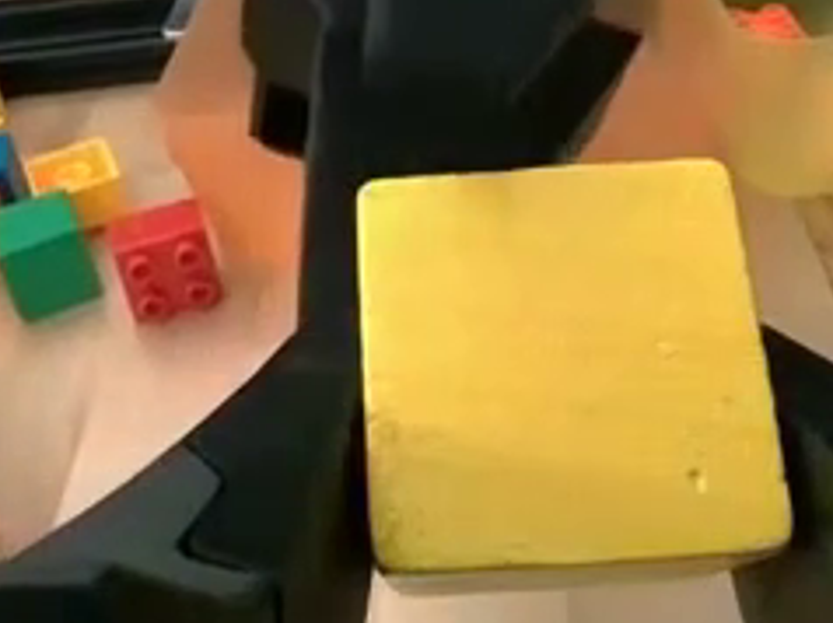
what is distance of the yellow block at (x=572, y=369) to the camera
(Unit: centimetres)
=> Around 8.2 centimetres.
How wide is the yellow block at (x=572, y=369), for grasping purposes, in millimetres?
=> Close to 29 millimetres.
